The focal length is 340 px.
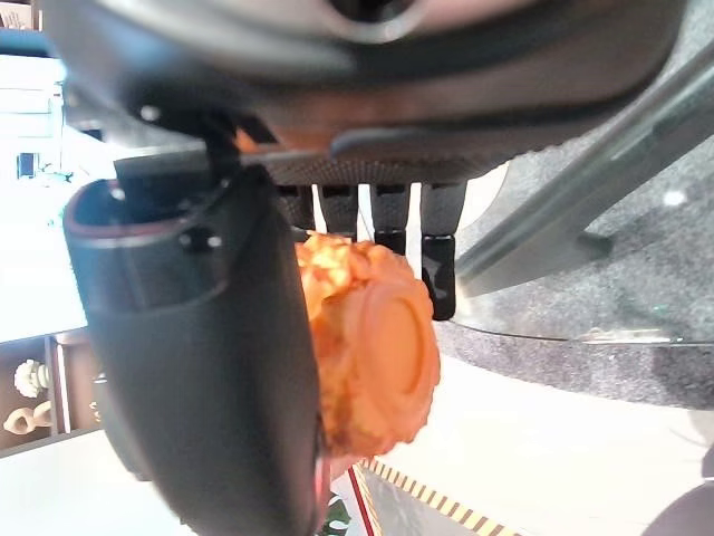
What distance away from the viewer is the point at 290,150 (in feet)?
0.21

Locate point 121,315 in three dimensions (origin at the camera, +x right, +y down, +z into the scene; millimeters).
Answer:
(-38, 6, 55)

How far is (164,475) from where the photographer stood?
0.07 metres

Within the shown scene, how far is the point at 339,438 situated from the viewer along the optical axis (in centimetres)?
9.0

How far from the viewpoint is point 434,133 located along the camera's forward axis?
61 millimetres

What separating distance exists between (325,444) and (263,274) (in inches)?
1.97

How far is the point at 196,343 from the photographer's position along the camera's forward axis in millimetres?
62

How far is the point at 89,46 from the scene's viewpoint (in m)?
0.05

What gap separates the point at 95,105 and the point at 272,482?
7.9 centimetres

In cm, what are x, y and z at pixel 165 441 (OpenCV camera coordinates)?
(-3.7, 3.2, 6.6)

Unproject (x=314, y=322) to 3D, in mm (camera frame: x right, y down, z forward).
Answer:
(-11, 12, 96)

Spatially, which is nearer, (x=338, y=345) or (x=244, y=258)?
(x=244, y=258)

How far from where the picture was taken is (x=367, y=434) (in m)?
0.09

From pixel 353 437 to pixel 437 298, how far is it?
0.228 feet

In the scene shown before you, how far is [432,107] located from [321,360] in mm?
67

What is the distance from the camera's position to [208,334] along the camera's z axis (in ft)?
0.20

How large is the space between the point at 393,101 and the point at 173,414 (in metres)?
0.07

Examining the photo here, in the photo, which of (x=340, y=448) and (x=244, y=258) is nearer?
(x=244, y=258)

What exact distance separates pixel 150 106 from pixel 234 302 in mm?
34

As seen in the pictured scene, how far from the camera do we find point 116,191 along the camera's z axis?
0.176 ft
